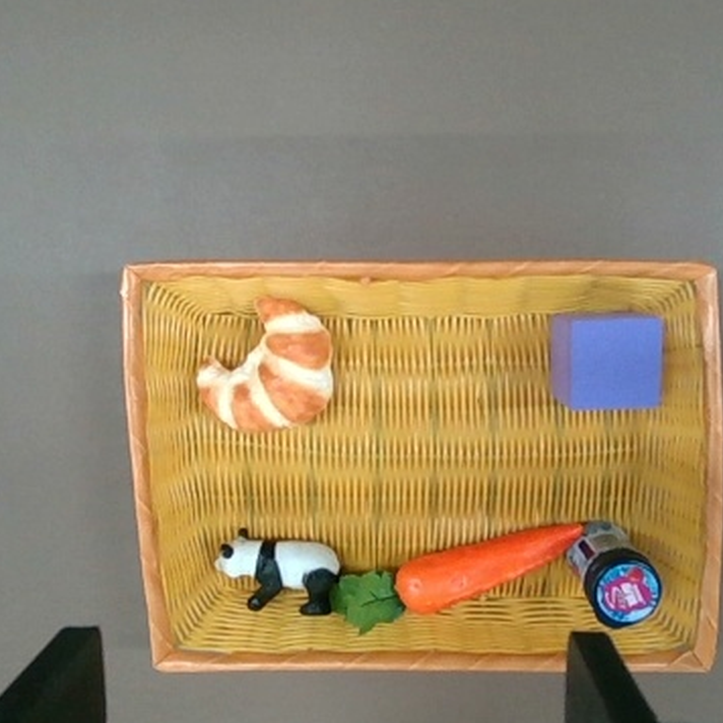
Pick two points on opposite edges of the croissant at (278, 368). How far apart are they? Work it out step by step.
Actual size ≈ 9.5 cm
Edge pixels: (231, 426), (318, 321)
Apparent size = √((318 - 231)² + (426 - 321)²) = 136 px
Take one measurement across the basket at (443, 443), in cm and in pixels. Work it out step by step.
Actual size ≈ 39.5 cm
Edge pixels: (133, 467), (721, 467)
Apparent size = 721 - 133 = 588 px
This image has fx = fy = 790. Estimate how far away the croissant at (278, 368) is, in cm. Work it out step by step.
Distance from the camera = focal length · actual size / apparent size = 790 · 9.5 / 136 = 55.2 cm
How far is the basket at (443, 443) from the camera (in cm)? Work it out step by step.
Distance from the camera = focal length · actual size / apparent size = 790 · 39.5 / 588 = 53.1 cm
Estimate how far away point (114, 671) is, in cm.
61.5
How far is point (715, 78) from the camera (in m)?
0.564
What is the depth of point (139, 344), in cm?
52.8
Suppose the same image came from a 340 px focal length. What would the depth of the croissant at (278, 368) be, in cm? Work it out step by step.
Distance from the camera = focal length · actual size / apparent size = 340 · 9.5 / 136 = 23.8 cm
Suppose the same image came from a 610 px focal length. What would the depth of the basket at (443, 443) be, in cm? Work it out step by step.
Distance from the camera = focal length · actual size / apparent size = 610 · 39.5 / 588 = 41.0 cm
